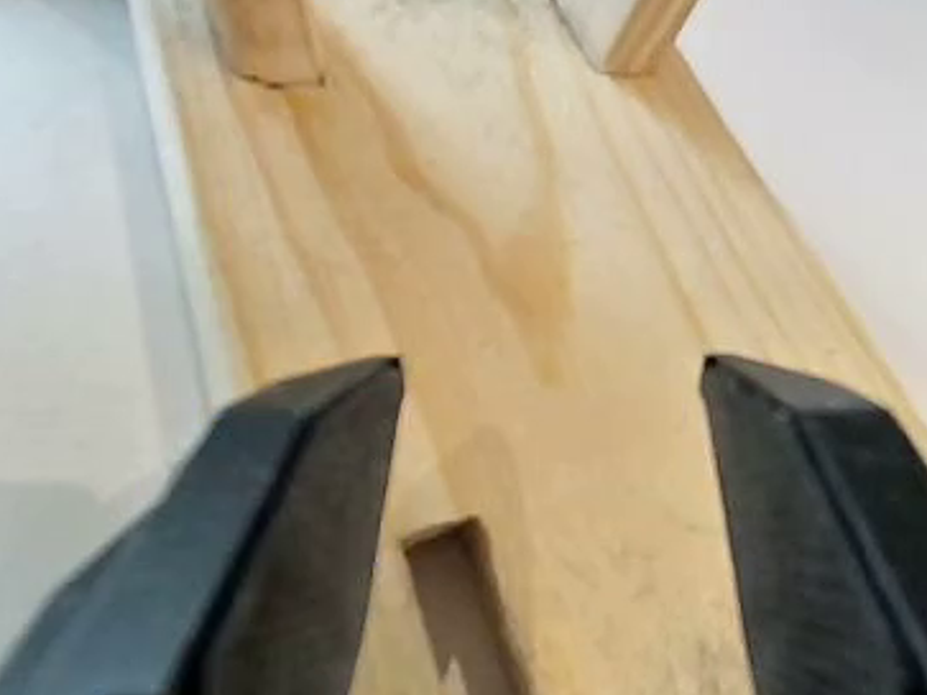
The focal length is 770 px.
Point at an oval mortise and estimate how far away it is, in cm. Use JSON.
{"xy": [481, 686], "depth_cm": 11.9}
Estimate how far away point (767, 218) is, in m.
0.190
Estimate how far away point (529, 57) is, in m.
0.201
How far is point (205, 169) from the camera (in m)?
0.156
